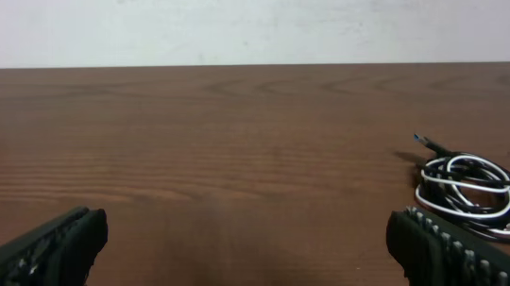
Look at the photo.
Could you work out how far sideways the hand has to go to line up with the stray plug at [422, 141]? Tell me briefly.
About 21.3 cm to the right, I think.
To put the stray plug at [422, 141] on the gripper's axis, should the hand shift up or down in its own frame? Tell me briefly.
It's down.
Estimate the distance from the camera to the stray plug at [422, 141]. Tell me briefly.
Around 37.6 cm.
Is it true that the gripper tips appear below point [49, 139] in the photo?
Yes.
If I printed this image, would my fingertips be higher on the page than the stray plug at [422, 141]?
No.
